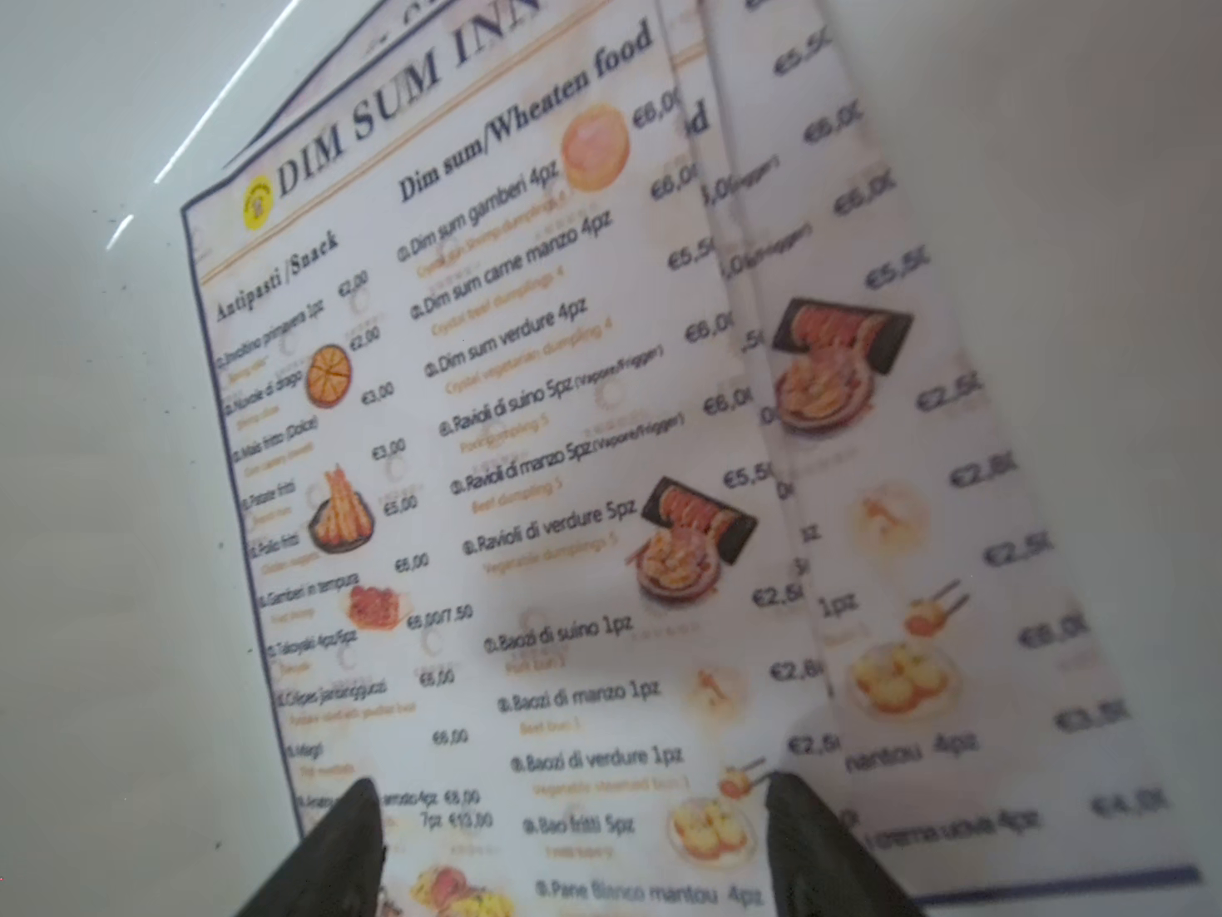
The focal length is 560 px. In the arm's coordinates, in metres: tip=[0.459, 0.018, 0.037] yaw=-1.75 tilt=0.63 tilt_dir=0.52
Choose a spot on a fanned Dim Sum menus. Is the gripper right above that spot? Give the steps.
Fanned Dim Sum menus: at (653, 549)
Spot straight below the gripper: (618, 769)
Offset right in the image ≈ 0.008 m
Offset up in the image ≈ 0.041 m
Image right, in the arm's axes = (cos(yaw), sin(yaw)) = (cos(-1.75), sin(-1.75)) = (-0.178, -0.984)
Image up, in the arm's axes = (-sin(yaw), cos(yaw)) = (0.984, -0.178)
Move = offset right · image right + offset up · image up = 0.008 · (-0.178, -0.984) + 0.041 · (0.984, -0.178) = (0.039, -0.015) m
Target = tip + move = (0.459, 0.018) + (0.039, -0.015) = (0.498, 0.003) m
Length of the move = √(0.039² + (-0.015)²) = 0.042 m
Lined up (within 0.02 m)? 0.042 ≥ 0.02, so no
